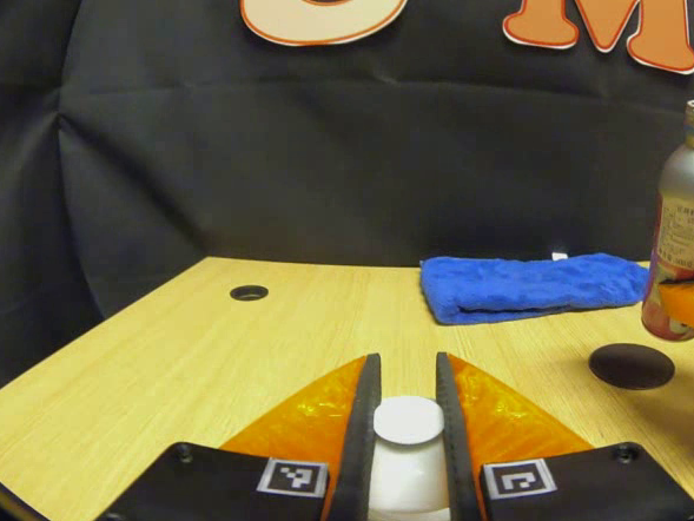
Depth check: is the wooden table at (212, 363) in front of pixel (248, 54) from the camera's point of view? Yes.
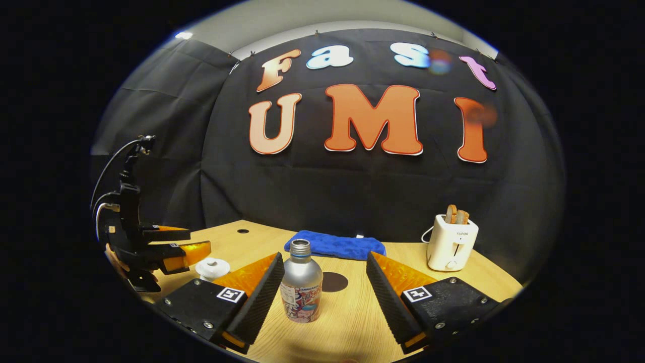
Depth check: is pixel (318, 204) in front of pixel (411, 120) from the camera's point of view? No.
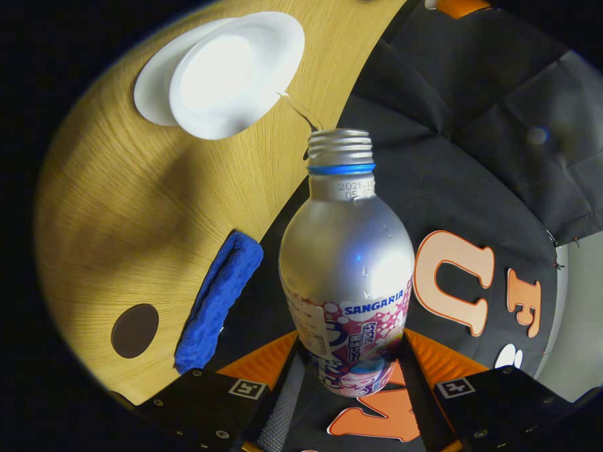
Depth check: is pixel (476, 292) in front of pixel (328, 169) from the camera's point of view? No.
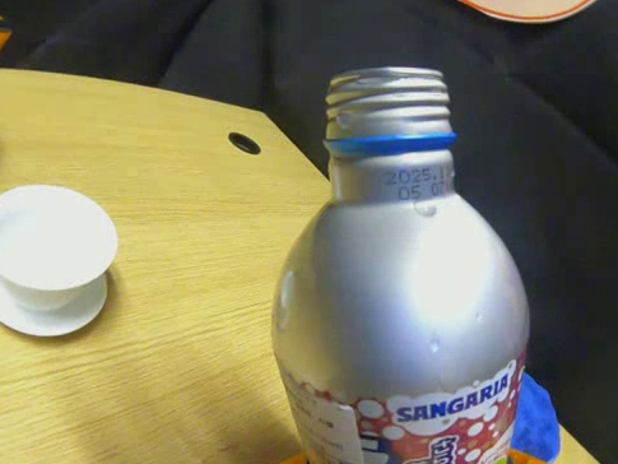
Depth check: is pixel (562, 129) in front of pixel (204, 417) from the camera's point of view? No.
